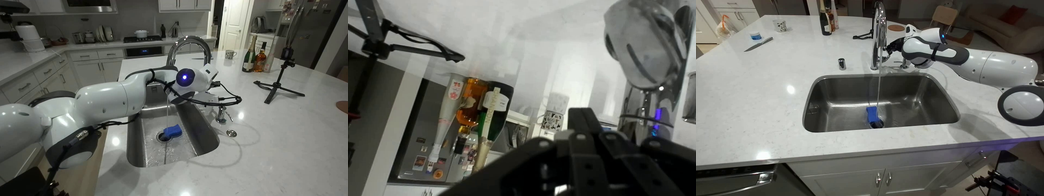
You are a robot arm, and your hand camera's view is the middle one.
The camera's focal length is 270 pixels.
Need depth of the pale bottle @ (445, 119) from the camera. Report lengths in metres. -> 0.918
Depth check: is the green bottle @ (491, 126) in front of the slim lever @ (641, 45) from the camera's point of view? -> No
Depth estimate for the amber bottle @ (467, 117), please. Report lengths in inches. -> 35.6
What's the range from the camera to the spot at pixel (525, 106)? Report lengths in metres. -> 1.233
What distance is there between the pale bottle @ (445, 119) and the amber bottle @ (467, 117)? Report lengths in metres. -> 0.080
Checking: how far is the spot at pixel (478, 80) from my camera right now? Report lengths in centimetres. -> 90.7
